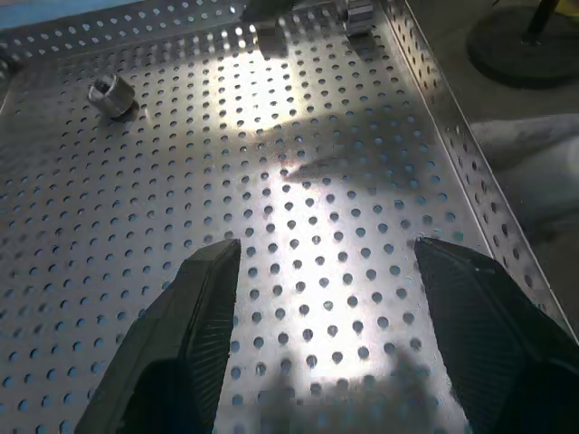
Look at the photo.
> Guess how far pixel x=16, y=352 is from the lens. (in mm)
roughly 233 mm
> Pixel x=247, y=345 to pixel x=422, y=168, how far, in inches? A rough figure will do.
roughly 7 in
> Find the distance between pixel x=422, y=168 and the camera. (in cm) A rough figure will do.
roughly 25 cm
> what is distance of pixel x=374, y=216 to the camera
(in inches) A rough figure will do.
roughly 10 in
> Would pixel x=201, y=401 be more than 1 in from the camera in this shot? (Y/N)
Y
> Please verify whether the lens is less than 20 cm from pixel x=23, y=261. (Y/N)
N
